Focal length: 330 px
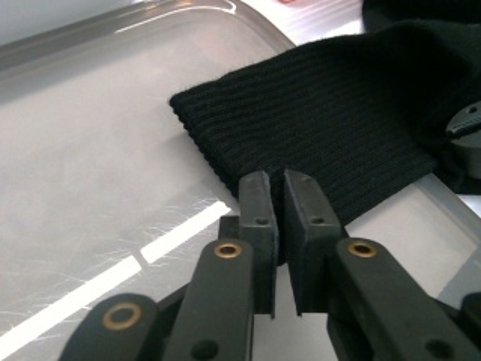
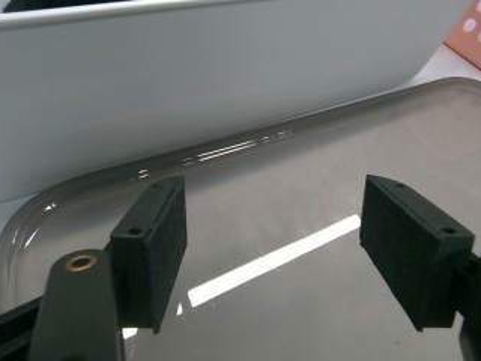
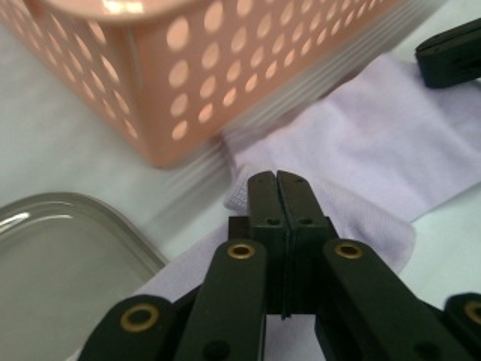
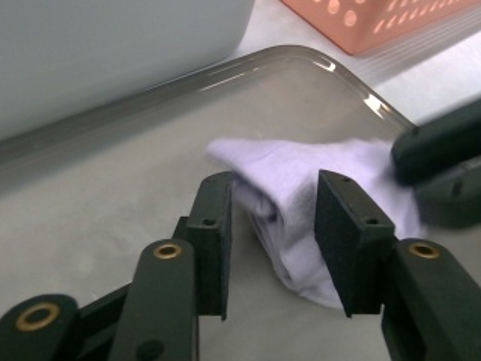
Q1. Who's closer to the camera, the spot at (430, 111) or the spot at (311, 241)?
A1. The spot at (311, 241).

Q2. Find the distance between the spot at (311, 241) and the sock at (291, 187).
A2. 1.8 cm.

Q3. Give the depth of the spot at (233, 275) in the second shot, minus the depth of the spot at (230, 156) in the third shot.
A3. -2.7 cm.

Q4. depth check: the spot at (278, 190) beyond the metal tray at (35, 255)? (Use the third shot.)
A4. No.

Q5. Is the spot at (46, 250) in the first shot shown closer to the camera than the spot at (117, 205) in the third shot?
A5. Yes.

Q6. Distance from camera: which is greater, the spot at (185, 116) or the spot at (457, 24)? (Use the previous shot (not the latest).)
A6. The spot at (457, 24).

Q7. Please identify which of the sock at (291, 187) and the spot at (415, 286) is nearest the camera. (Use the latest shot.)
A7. The spot at (415, 286).

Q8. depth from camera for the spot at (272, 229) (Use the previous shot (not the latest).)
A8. 7.8 cm.

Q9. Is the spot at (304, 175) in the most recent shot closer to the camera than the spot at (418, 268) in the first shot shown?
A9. Yes.

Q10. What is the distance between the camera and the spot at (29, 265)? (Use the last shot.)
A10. 11.0 cm.

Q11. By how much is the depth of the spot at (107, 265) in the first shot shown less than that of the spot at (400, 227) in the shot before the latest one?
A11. 2.4 cm.

